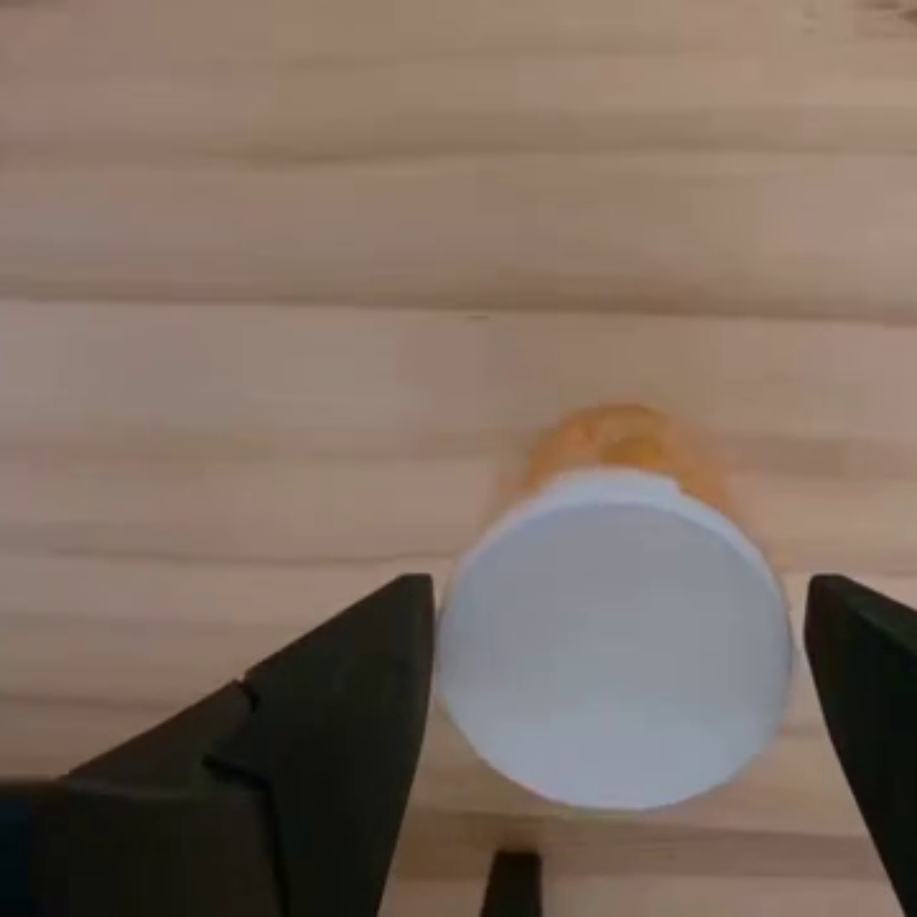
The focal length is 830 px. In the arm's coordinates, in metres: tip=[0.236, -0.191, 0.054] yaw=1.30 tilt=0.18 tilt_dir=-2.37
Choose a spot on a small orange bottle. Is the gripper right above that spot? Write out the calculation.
Small orange bottle: at (615, 632)
Where the gripper would land: (628, 605)
Offset right in the image ~ -0.001 m
Offset up in the image ~ -0.002 m
Image right, in the arm's axes = (cos(yaw), sin(yaw)) = (cos(1.30), sin(1.30)) = (0.267, 0.964)
Image up, in the arm's axes = (-sin(yaw), cos(yaw)) = (-0.964, 0.267)
Move = offset right * image right + offset up * image up = -0.001 * (0.267, 0.964) + (-0.002) * (-0.964, 0.267) = (0.002, -0.001) m
Target = tip + move = (0.236, -0.191) + (0.002, -0.001) = (0.238, -0.192) m
Distance to move = sqrt(0.002**2 + (-0.001)**2) = 0.002 m
Lined up (within 0.02 m)? 0.002 < 0.02, so yes
